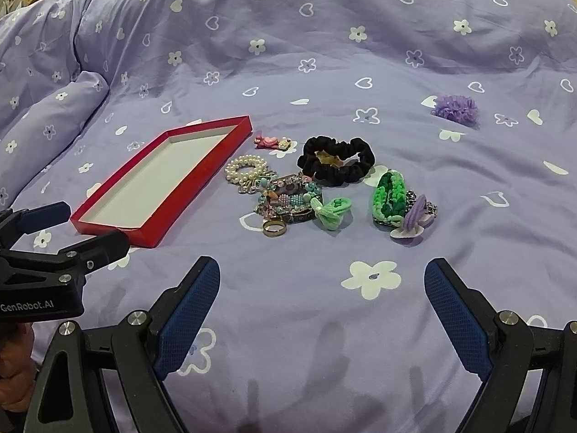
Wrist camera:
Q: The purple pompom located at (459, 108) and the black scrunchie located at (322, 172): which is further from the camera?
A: purple pompom
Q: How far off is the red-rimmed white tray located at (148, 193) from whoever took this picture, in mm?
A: 369
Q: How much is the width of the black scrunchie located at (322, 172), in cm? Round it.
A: 5
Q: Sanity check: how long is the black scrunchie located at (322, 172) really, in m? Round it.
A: 0.09
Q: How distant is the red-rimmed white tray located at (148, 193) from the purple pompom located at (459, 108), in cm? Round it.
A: 50
